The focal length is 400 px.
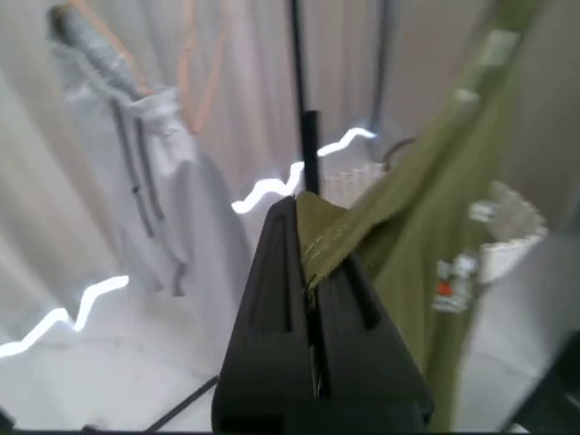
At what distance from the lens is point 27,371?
1.17 m

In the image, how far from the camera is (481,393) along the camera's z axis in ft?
3.49

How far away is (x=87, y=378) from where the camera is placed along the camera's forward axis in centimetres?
115.5

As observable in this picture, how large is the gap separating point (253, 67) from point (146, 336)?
3.285 feet

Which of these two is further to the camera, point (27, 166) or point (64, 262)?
point (64, 262)

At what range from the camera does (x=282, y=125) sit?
1624 mm

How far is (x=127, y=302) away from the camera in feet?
4.42

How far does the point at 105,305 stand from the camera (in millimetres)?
1339

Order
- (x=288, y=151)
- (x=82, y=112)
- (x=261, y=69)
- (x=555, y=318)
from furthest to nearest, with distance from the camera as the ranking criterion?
(x=288, y=151) > (x=261, y=69) > (x=555, y=318) > (x=82, y=112)

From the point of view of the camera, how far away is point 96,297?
4.440 feet

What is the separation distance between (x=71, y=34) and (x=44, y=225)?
86.2cm

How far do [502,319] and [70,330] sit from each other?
1.37 m

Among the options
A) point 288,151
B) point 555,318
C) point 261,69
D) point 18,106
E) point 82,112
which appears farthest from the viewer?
point 288,151

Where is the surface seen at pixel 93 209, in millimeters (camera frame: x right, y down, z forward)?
(-625, -25, 1208)

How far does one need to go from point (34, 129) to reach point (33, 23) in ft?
0.85

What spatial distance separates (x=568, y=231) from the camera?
4.710 ft

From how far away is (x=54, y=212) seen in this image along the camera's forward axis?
3.715ft

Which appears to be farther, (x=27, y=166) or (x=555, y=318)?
(x=555, y=318)

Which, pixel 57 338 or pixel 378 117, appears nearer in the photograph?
pixel 57 338

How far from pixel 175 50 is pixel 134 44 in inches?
5.60

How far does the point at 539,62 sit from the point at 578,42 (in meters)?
0.10

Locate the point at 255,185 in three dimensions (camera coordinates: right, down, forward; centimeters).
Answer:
(-15.3, -13.8, 170.7)

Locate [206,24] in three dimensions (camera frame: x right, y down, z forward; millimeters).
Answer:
(-264, -604, 1214)
